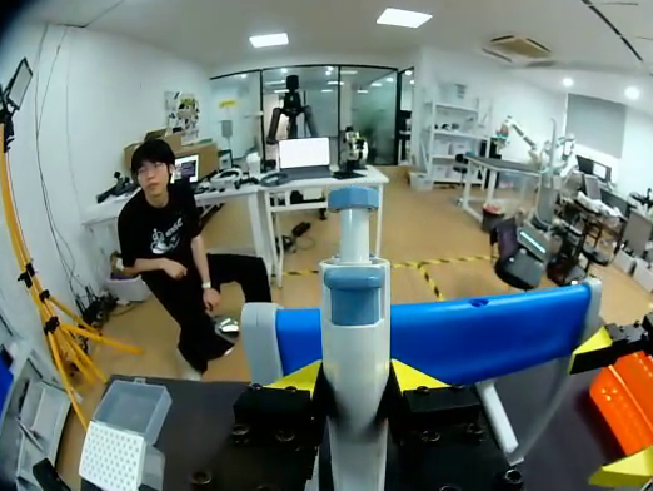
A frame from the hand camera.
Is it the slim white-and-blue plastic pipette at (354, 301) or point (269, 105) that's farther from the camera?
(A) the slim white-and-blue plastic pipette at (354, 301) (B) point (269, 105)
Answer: B
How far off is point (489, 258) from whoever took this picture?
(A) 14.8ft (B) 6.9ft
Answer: B
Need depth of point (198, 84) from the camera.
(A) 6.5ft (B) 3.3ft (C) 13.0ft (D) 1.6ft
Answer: C
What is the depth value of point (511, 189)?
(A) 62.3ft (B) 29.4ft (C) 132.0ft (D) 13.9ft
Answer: D
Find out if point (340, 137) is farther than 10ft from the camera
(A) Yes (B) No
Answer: A
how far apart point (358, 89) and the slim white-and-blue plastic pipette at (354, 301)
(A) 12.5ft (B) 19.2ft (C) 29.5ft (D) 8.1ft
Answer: B
